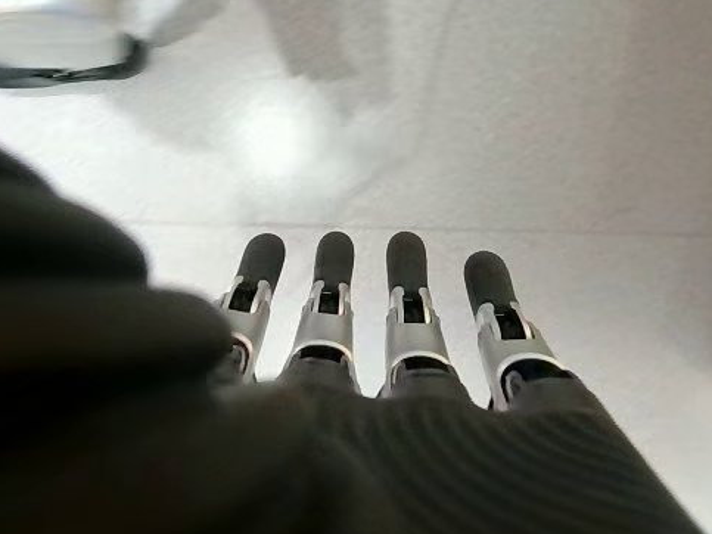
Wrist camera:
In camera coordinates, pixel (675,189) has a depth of 23.3 centimeters.
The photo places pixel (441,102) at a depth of 20.5 centimeters.
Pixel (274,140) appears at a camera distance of 20.3 centimeters.
